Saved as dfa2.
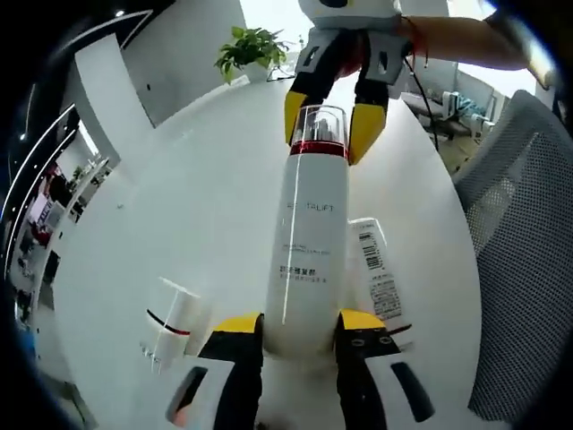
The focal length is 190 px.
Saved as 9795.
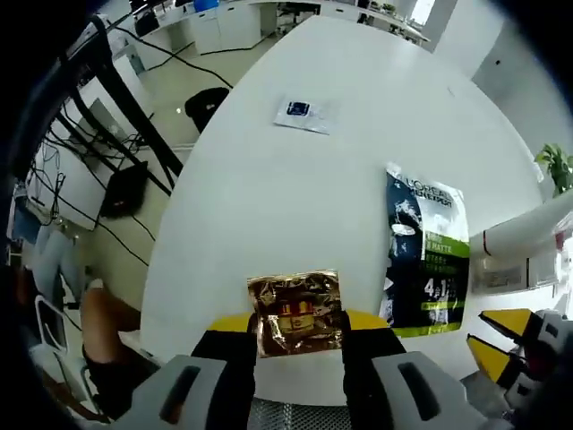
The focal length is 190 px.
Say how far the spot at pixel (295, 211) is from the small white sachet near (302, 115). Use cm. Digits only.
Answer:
11.4
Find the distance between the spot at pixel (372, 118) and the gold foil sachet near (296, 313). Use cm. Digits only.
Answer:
22.1
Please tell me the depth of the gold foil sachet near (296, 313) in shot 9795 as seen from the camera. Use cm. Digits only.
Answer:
12.1
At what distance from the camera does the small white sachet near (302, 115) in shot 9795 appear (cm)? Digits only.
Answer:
18.0
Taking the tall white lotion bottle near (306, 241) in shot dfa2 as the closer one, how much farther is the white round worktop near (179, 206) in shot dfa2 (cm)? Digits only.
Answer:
13.1
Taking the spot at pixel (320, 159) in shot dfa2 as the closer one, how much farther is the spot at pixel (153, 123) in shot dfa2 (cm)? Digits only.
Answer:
204.5
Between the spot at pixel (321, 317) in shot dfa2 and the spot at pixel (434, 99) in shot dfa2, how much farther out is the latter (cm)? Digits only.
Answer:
92.8
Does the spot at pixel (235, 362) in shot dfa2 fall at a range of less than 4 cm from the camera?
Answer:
no
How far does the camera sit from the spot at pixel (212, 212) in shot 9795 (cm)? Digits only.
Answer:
14.6
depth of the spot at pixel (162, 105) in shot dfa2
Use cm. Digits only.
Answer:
195.3
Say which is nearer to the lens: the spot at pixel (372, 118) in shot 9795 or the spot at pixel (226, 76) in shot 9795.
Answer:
spot at pixel (372, 118) in shot 9795
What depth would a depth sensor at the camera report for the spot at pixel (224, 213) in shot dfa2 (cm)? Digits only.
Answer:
19.9
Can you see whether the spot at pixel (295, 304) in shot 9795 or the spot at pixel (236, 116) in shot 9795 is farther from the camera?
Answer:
spot at pixel (236, 116) in shot 9795
